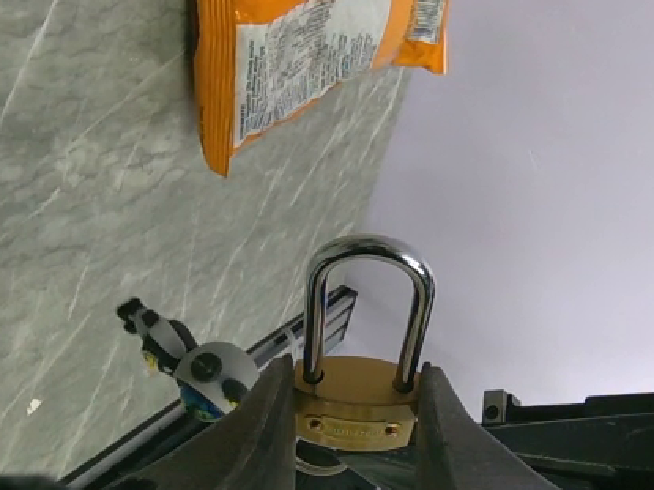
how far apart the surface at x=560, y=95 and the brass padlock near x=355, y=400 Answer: About 22.1 in.
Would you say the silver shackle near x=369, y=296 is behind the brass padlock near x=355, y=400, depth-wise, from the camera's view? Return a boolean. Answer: True
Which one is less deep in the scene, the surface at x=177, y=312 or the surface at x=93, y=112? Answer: The surface at x=93, y=112, it seems.
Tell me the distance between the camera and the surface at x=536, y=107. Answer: Looks like 24.6 in.
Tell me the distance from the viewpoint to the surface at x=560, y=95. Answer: Roughly 24.1 in.
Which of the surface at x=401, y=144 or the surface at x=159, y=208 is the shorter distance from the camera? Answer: The surface at x=159, y=208, I think.
